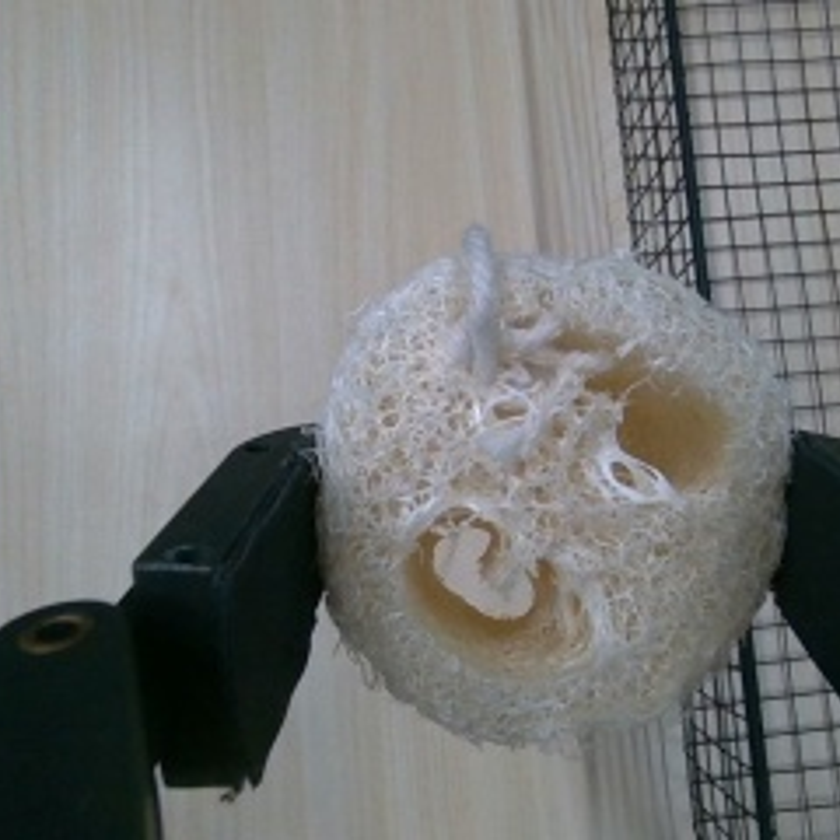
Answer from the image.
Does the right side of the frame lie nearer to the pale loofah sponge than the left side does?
yes
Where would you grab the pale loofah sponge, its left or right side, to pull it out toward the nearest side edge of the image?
right
